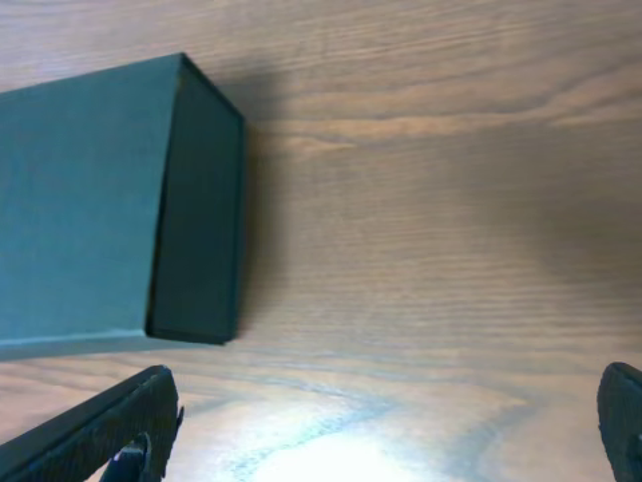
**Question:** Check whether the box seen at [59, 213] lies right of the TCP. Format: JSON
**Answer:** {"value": false}

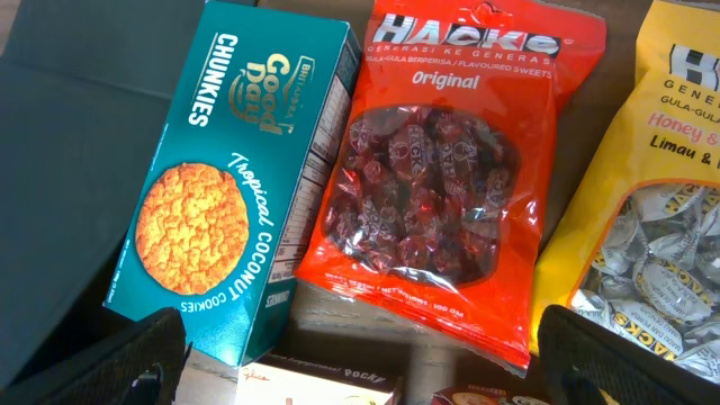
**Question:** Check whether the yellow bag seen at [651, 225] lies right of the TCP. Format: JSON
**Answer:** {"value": true}

